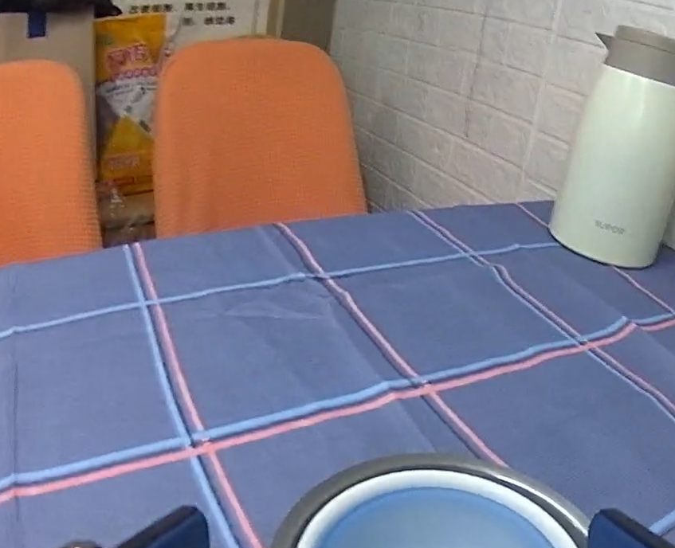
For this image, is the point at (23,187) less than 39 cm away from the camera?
No
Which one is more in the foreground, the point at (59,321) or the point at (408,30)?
The point at (59,321)
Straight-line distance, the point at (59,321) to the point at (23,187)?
51.2 cm
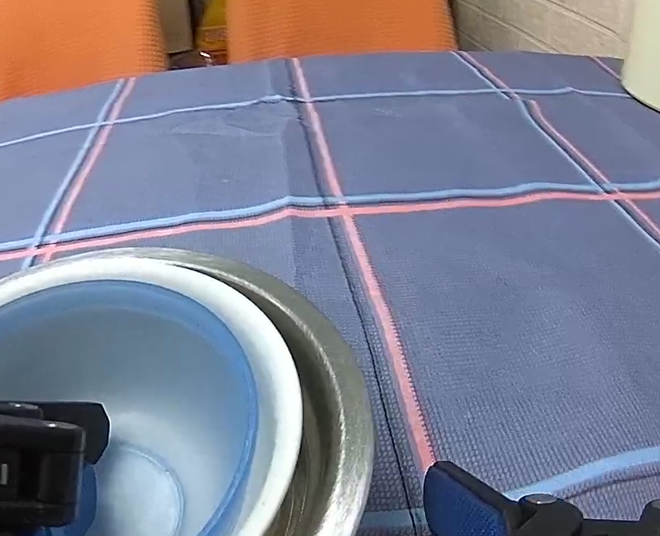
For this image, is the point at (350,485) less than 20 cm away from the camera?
Yes
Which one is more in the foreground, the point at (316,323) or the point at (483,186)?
The point at (316,323)
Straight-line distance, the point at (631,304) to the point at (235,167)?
21.9 cm
